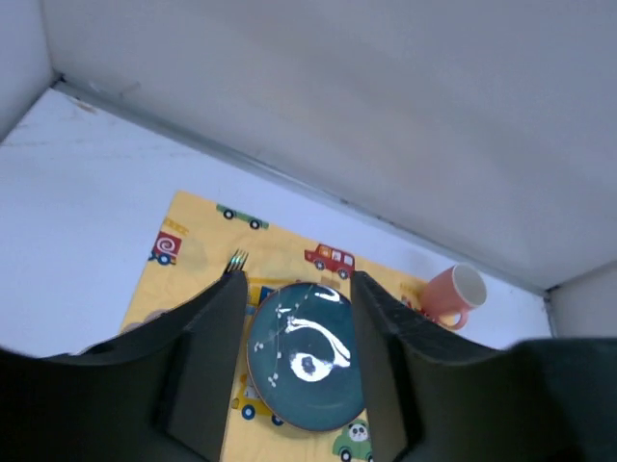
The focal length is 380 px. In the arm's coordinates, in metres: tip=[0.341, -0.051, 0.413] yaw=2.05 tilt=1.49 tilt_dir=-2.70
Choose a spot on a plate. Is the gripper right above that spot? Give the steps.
Plate: at (301, 346)
Spot straight below the gripper: (154, 414)
Gap right in the image: about 0.184 m
Gap up in the image: about 0.103 m
Image right, in the arm's axes = (cos(yaw), sin(yaw)) = (cos(2.05), sin(2.05)) = (-0.461, 0.887)
Image up, in the arm's axes = (-sin(yaw), cos(yaw)) = (-0.887, -0.461)
Move = gap right * image right + gap up * image up = 0.184 * (-0.461, 0.887) + 0.103 * (-0.887, -0.461) = (-0.176, 0.116) m
Target = tip + move = (0.341, -0.051) + (-0.176, 0.116) = (0.165, 0.065) m
Distance to move = sqrt((-0.176)^2 + 0.116^2) = 0.211 m
Lined up (within 0.02 m)? 0.211 >= 0.02, so no
